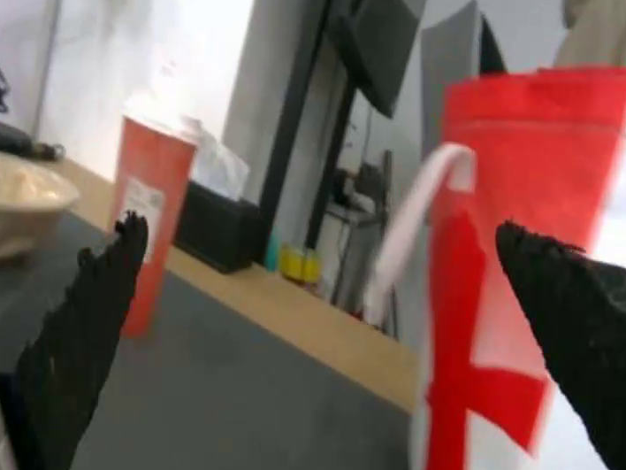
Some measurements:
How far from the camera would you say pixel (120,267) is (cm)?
11 centimeters
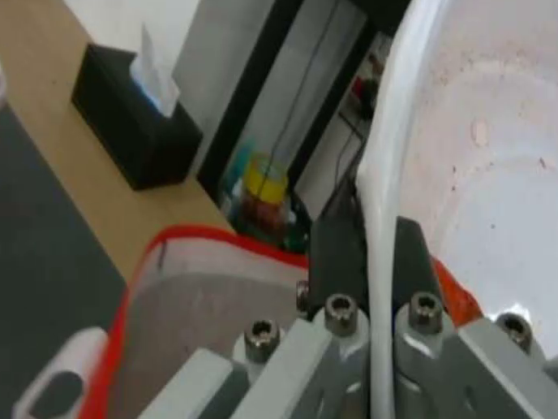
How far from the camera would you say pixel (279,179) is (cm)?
108 centimeters
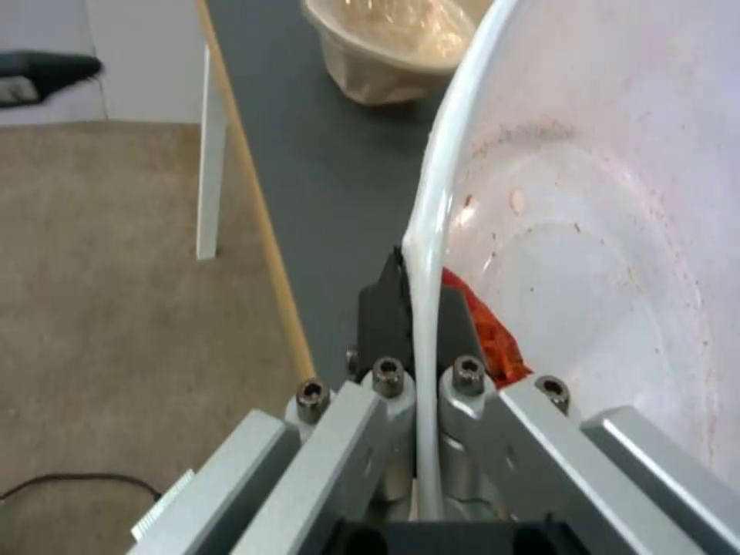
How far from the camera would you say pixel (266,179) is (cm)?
33 centimeters
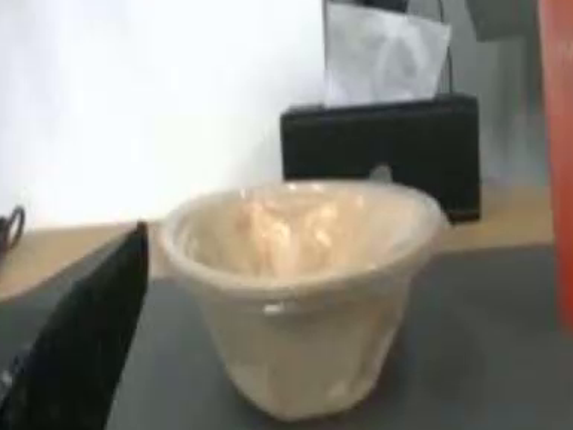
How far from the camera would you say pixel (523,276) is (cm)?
54 centimeters
